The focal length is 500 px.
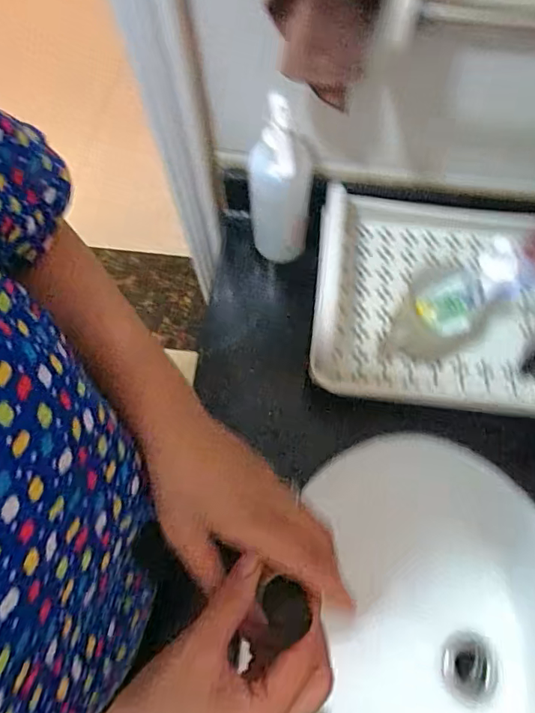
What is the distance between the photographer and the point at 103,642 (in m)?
0.362

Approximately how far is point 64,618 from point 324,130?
0.467m

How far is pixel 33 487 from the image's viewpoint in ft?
0.873

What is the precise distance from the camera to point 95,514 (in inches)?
12.34

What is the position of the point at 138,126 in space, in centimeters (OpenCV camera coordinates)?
(-39.1, -73.9, 144.0)

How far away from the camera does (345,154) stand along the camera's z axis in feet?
1.765

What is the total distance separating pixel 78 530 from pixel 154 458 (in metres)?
0.059

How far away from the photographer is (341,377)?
0.520 metres

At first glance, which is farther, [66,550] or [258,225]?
[258,225]

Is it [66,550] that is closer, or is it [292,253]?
[66,550]

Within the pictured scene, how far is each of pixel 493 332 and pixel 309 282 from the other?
223 millimetres

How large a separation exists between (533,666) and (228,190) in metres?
0.653

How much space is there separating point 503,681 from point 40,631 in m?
0.553

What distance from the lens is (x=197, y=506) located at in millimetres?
344

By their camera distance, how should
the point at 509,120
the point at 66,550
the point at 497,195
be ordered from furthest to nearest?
the point at 497,195 > the point at 509,120 > the point at 66,550

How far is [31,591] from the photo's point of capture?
0.904 ft

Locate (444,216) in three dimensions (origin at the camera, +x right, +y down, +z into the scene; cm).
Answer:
(21.3, -17.7, 55.1)

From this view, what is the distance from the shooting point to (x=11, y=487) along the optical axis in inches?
10.07

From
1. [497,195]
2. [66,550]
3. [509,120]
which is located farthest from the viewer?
[497,195]

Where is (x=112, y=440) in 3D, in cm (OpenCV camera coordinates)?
(-9.0, 3.9, 32.3)

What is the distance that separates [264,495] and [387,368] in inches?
9.55

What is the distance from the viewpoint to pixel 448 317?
484 millimetres

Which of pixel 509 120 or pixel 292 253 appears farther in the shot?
pixel 292 253
